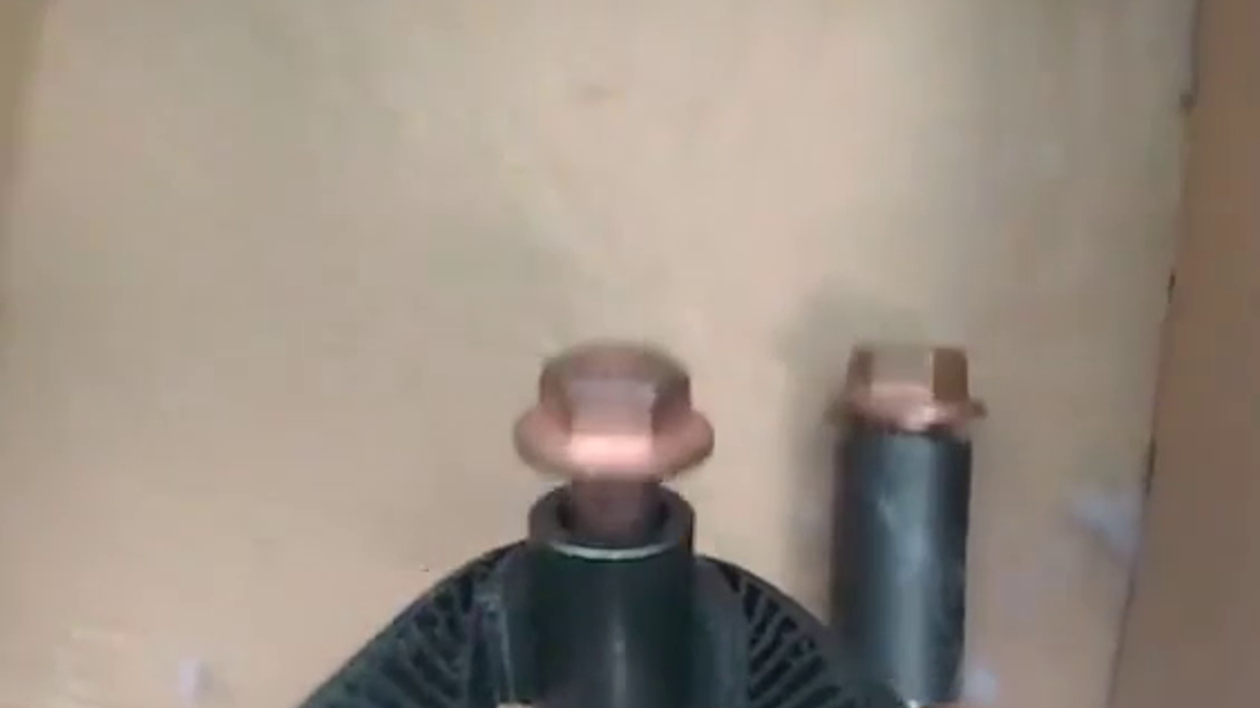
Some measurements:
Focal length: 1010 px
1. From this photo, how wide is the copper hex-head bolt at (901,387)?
Around 18 millimetres, I'd say.
